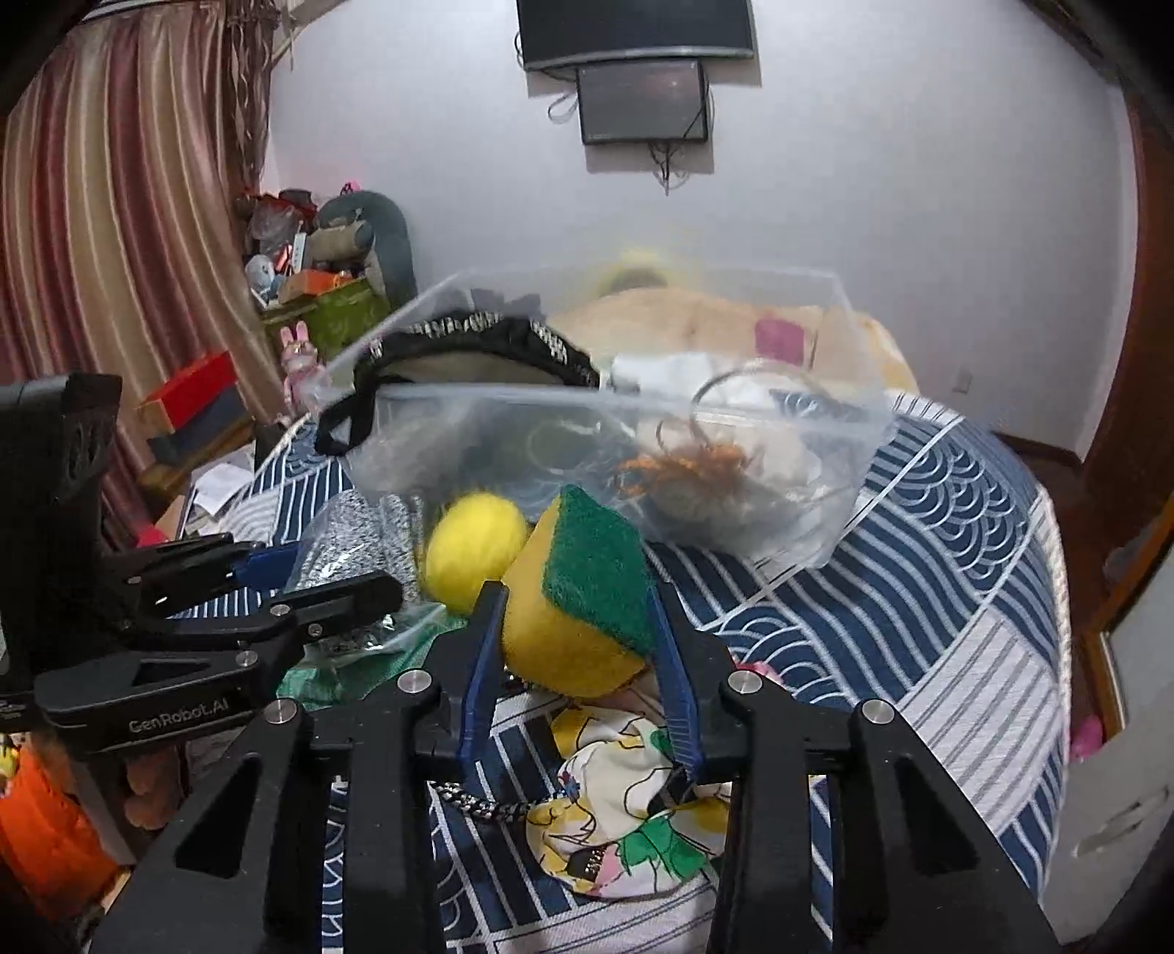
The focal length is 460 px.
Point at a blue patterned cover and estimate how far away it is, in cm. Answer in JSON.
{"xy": [935, 610], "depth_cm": 13.2}
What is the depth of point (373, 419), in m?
0.186
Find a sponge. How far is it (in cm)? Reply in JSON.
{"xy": [577, 555], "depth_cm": 11.5}
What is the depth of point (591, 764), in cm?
11.3
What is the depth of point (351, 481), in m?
0.244
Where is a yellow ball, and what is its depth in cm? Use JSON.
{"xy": [483, 531], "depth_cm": 15.9}
